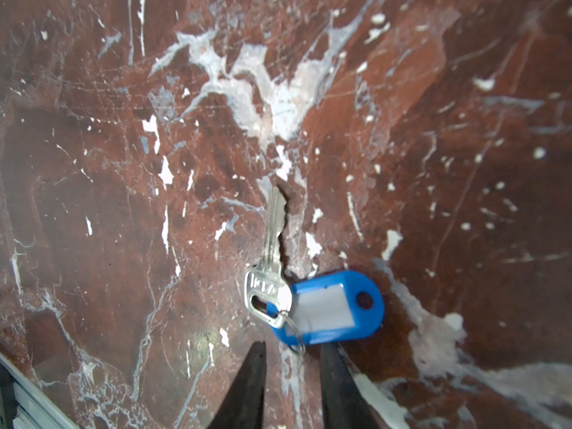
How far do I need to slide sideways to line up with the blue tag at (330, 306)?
Right 0.016 m.

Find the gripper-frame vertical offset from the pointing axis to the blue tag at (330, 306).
Up 0.019 m.

